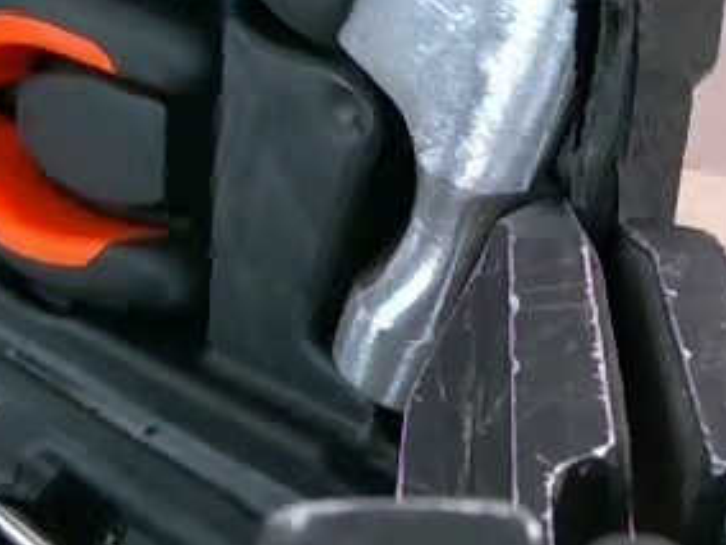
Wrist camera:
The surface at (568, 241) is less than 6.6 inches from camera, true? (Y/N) Y
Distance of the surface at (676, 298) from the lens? 7.5 centimeters
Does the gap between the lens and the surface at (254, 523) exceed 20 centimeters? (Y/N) N
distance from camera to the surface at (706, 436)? 6.2 centimeters
